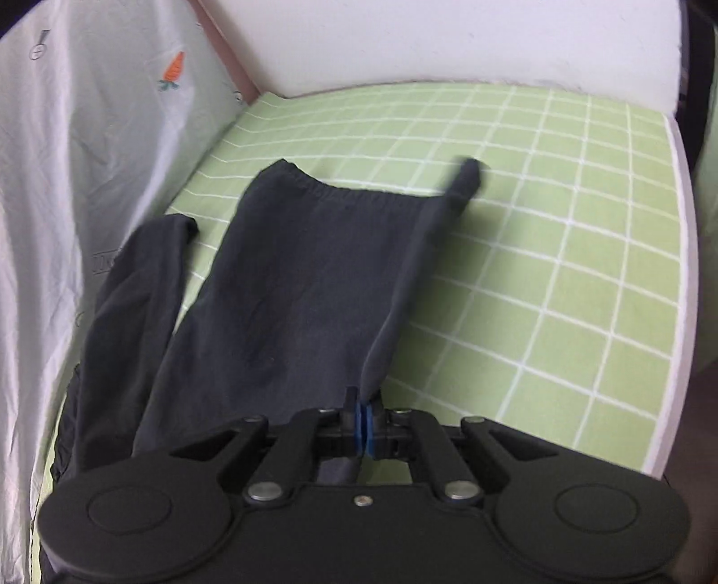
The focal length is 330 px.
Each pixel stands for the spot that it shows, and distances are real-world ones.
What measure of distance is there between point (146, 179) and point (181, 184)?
0.219 feet

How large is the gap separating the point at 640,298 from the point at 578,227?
6.8 centimetres

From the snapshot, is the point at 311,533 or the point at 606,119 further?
the point at 606,119

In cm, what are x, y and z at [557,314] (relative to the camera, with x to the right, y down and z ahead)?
(11.4, 0.2, 17.7)

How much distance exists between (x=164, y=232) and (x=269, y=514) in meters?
0.458

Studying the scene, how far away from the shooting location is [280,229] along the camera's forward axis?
277 millimetres

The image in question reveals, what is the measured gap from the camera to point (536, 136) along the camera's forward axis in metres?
0.250

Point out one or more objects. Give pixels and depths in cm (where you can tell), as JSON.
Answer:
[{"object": "green sheet", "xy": [560, 279], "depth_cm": 18.6}, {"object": "white cover", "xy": [67, 179]}, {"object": "plain white wall panel", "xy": [448, 40], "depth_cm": 29.8}]

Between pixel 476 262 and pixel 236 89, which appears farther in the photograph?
pixel 236 89

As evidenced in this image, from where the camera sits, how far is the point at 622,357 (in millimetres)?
148

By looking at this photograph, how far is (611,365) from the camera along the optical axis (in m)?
0.149

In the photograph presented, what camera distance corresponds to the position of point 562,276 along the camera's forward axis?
7.31 inches

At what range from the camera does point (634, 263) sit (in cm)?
16.6

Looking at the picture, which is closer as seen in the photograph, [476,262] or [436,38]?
[476,262]

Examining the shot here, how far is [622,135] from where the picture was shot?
0.211m

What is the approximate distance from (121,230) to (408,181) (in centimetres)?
48.3

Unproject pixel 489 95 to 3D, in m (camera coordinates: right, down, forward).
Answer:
(0.142, -0.248, 0.308)

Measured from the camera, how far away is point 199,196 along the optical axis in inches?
18.20
